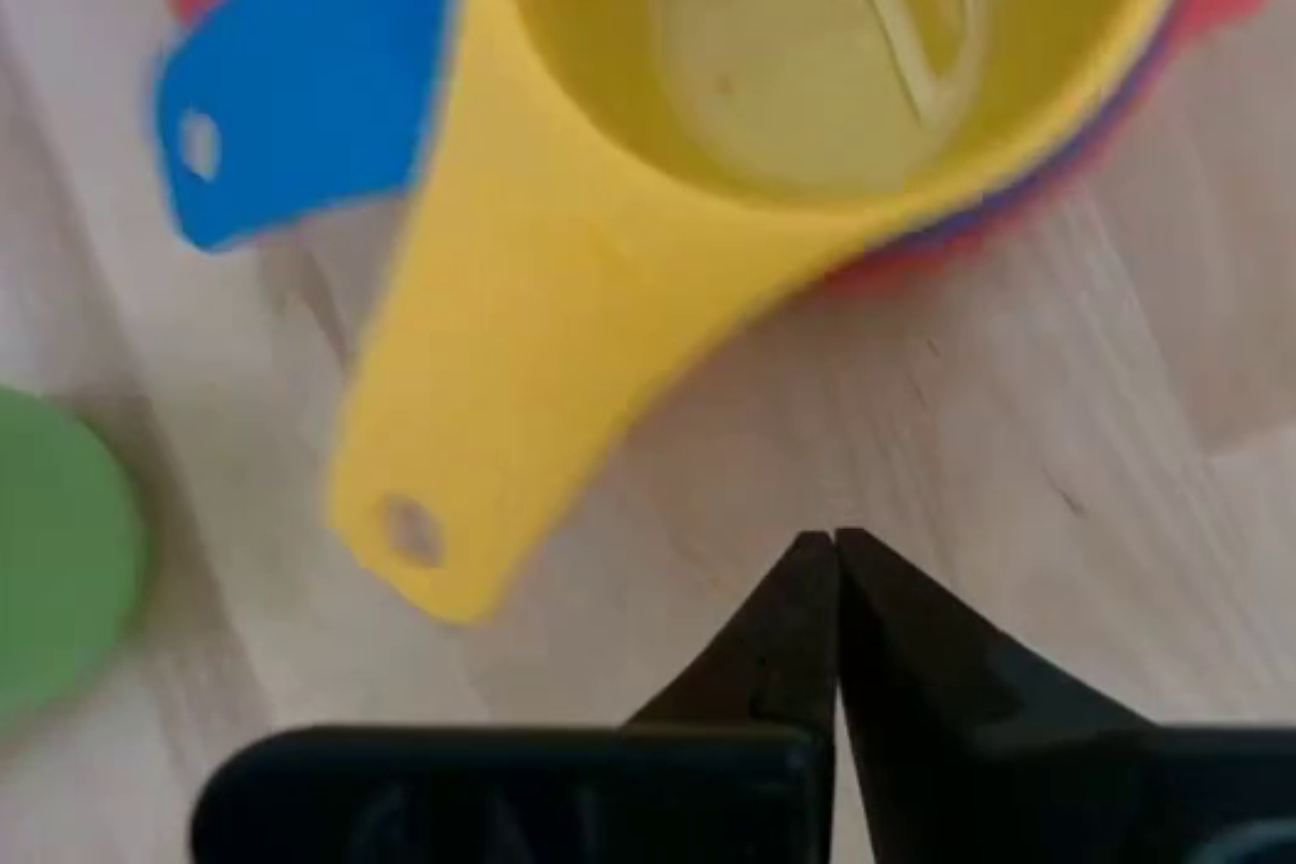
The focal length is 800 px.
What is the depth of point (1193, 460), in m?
0.135
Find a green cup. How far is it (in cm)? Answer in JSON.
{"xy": [50, 539], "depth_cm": 14.1}
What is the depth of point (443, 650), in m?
0.158
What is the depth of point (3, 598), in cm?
13.2
